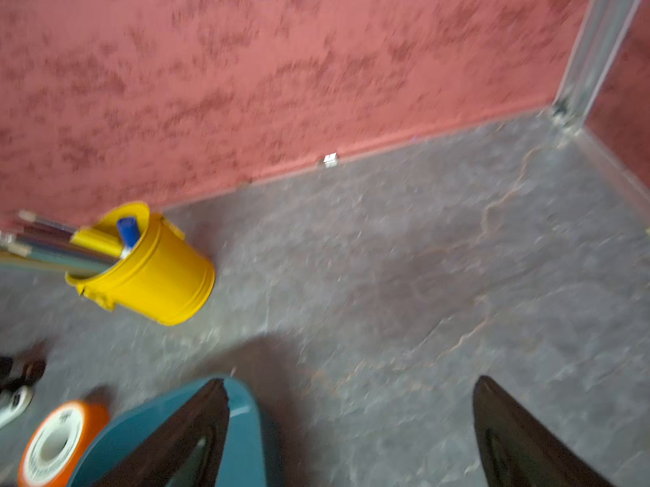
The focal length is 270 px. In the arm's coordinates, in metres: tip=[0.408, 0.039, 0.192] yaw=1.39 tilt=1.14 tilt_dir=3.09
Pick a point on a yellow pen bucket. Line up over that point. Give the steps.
Yellow pen bucket: at (162, 281)
Where the gripper would land: (401, 437)
Error right in the image ≈ -0.240 m
Error up in the image ≈ 0.131 m
Image right, in the arm's axes = (cos(yaw), sin(yaw)) = (cos(1.39), sin(1.39)) = (0.180, 0.984)
Image up, in the arm's axes = (-sin(yaw), cos(yaw)) = (-0.984, 0.180)
Move = error right × image right + error up × image up = -0.240 × (0.180, 0.984) + 0.131 × (-0.984, 0.180) = (-0.172, -0.213) m
New position = tip + move = (0.408, 0.039) + (-0.172, -0.213) = (0.236, -0.174) m
Length of the move = √((-0.172)² + (-0.213)²) = 0.274 m
Already lined up (within 0.02 m)? 0.274 ≥ 0.02, so no
